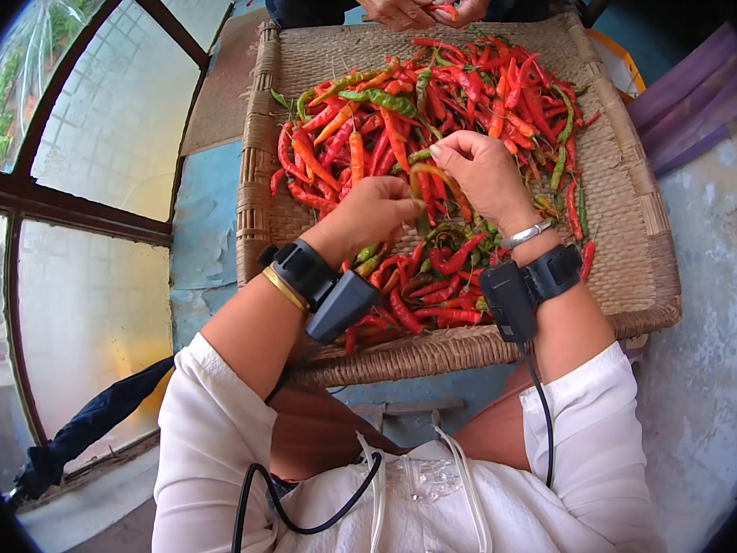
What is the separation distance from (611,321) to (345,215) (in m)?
0.315

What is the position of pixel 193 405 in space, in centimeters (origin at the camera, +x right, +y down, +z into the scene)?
(-14.2, 10.5, 18.0)

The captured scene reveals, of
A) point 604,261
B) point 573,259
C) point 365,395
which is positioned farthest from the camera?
point 365,395

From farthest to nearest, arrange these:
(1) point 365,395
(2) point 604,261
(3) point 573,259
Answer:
(1) point 365,395, (2) point 604,261, (3) point 573,259

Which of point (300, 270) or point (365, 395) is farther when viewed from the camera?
point (365, 395)

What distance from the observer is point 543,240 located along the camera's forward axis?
20.1cm

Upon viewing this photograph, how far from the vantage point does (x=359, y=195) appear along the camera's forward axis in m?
0.254

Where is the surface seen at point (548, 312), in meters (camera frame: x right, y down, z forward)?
(0.154, 0.032, 0.207)

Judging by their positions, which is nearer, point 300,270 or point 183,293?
point 300,270

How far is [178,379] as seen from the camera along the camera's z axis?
19.0 centimetres

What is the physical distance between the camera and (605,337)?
0.587ft

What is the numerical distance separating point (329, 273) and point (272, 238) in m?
0.116

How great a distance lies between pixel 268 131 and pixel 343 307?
270 mm

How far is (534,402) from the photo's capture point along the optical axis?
0.238 meters

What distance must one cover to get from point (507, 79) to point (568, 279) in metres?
0.306

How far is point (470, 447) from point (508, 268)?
0.931ft

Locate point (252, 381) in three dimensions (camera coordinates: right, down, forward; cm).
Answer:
(-10.5, 9.5, 22.8)

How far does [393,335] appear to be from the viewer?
1.190 feet

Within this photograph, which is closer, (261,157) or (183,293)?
(261,157)

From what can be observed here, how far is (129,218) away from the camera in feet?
1.933

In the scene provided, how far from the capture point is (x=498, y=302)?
21.0 cm

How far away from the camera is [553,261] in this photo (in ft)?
0.645

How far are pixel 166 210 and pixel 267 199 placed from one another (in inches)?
28.63
